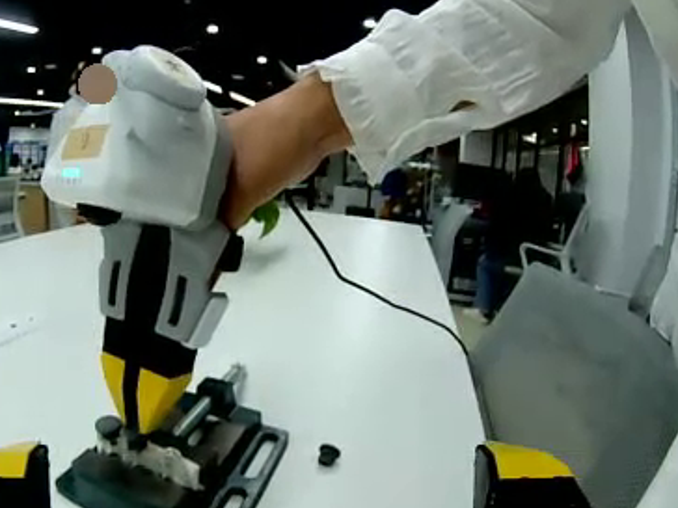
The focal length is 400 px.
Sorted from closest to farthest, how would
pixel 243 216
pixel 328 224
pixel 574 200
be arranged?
pixel 243 216 < pixel 328 224 < pixel 574 200

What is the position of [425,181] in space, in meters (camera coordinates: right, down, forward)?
(1.086, -0.891, 4.734)

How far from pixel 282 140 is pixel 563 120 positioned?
4815mm

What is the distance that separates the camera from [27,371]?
315 millimetres

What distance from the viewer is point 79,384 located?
324 mm

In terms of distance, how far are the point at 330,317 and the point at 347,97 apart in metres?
0.46

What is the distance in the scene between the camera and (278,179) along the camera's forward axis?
0.686 feet

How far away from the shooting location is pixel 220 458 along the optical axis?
9.48 inches

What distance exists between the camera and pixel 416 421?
0.37 metres

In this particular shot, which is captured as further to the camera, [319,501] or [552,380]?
[552,380]

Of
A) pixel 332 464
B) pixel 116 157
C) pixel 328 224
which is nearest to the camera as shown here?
pixel 116 157

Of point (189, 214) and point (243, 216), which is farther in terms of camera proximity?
point (243, 216)

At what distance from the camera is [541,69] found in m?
0.21

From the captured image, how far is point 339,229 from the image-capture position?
1.49 metres

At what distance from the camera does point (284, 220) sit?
1.64 m

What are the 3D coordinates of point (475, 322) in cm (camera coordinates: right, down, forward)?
(100.4, 47.0, 269.7)

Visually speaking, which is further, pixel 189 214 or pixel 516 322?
pixel 516 322

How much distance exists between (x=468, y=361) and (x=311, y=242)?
0.80 m

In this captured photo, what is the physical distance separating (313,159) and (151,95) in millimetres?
114

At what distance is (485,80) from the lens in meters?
0.22

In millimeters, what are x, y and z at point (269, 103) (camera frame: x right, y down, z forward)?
(-36, -85, 208)

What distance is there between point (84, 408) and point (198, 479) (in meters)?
0.17

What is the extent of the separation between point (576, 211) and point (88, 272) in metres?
3.11
